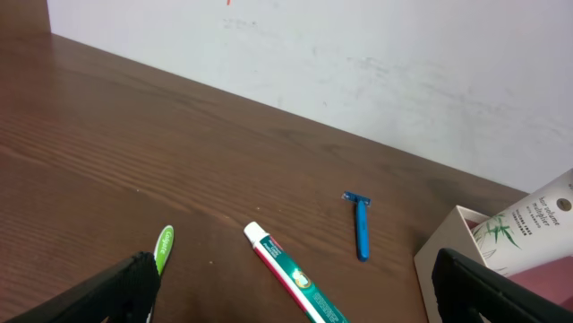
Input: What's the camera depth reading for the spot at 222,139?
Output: Approx. 45.4 centimetres
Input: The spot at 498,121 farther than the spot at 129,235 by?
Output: Approx. 29.6 centimetres
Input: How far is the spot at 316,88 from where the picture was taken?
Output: Approx. 58.2 centimetres
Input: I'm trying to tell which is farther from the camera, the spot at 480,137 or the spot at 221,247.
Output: The spot at 480,137
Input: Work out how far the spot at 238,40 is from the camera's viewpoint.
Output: Approx. 55.7 centimetres
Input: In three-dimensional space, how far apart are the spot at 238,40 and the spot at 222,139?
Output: Approx. 22.3 centimetres
